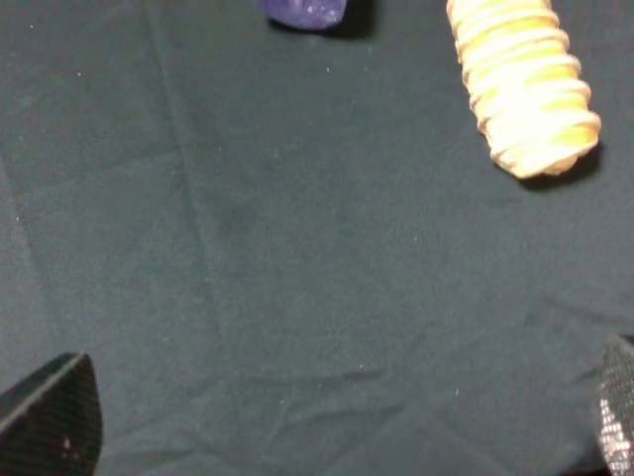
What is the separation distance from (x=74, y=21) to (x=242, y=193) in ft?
0.55

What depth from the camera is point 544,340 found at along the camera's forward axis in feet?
1.10

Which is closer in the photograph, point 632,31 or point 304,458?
point 304,458

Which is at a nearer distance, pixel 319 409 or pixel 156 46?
pixel 319 409

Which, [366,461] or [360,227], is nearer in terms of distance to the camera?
[366,461]

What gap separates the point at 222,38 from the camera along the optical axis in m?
0.40

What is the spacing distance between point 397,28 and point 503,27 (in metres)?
0.07

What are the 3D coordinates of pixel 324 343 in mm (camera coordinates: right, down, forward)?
(5, 61, 338)

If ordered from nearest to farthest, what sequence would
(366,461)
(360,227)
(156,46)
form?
(366,461) < (360,227) < (156,46)

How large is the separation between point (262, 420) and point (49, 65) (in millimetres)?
263

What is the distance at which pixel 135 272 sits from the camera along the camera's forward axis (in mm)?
352

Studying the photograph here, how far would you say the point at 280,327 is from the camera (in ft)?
1.12

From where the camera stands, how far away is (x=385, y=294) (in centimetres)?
34.5

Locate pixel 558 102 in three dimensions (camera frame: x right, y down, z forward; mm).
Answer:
(131, -72, 330)

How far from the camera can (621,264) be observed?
348mm

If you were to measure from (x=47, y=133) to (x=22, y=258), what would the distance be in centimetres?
8.1

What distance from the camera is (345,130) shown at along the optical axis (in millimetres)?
377

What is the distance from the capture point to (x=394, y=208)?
0.36m

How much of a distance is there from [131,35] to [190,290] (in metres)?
0.18

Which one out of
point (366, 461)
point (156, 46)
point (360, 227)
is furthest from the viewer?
point (156, 46)

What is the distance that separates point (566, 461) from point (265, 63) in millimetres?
290

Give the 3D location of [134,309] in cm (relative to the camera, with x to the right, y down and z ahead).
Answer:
(-10.4, 4.3, 34.6)

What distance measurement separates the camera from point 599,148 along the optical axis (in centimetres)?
36.9
